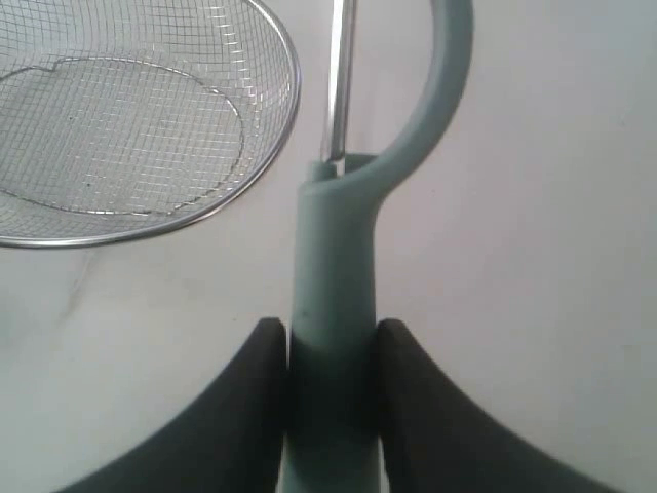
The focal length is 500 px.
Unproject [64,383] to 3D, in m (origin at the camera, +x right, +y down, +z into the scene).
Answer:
(-0.159, 0.095, 0.309)

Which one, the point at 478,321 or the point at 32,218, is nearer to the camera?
the point at 478,321

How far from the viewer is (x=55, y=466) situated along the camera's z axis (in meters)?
0.291

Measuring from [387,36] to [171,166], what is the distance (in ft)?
0.620

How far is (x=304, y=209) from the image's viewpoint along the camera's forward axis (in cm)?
10.8

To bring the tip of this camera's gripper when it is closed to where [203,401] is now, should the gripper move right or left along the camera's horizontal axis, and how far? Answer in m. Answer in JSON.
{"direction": "left", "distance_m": 0.022}

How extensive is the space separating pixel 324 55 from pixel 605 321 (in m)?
0.262

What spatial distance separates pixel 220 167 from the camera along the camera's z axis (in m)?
0.356

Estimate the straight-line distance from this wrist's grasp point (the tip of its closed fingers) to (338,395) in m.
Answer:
0.019

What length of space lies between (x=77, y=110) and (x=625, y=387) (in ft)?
1.332

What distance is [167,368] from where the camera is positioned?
307mm

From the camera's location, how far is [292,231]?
1.097 feet

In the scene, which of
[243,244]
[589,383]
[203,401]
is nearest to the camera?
[203,401]

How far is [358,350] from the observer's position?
0.103 metres

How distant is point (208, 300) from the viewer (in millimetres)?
321

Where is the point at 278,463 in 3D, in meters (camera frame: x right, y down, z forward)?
(-0.010, 0.048, 0.104)

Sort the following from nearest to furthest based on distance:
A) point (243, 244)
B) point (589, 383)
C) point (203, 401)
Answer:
1. point (203, 401)
2. point (589, 383)
3. point (243, 244)

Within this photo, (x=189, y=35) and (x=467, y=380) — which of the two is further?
(x=189, y=35)

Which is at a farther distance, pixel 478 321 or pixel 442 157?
pixel 442 157

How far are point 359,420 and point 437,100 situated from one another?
0.240 ft

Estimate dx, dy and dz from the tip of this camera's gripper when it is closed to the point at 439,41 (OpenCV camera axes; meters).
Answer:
(0.025, -0.077, 0.001)

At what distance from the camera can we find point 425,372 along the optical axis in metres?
0.089

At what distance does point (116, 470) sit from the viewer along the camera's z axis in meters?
0.067

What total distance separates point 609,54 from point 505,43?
7.2 centimetres

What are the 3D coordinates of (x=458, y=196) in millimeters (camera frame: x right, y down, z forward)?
(86, -19, 334)

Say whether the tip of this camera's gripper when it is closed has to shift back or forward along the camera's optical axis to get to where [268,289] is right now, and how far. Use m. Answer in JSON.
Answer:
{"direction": "forward", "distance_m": 0.200}

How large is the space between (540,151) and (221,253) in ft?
0.732
